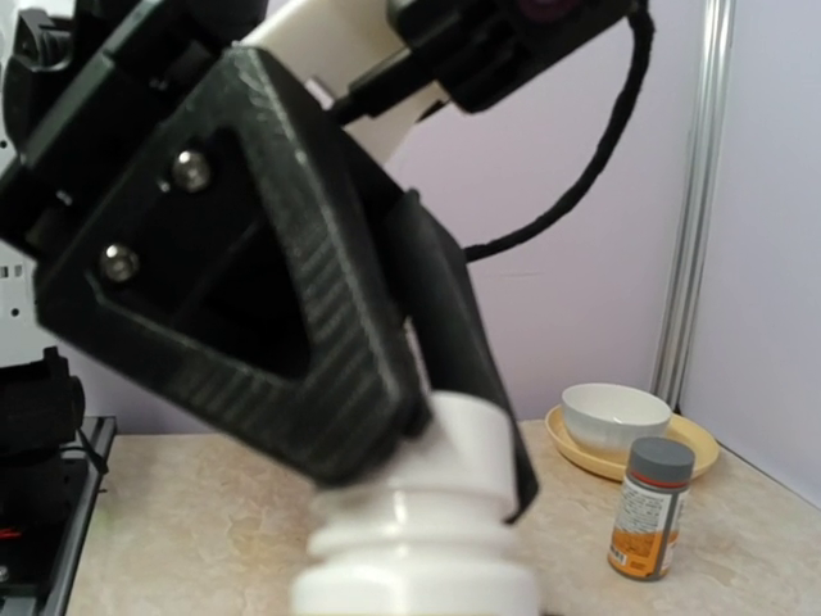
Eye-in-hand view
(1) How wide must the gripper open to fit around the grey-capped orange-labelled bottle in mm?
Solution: 48 millimetres.
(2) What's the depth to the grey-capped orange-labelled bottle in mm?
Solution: 472 millimetres.
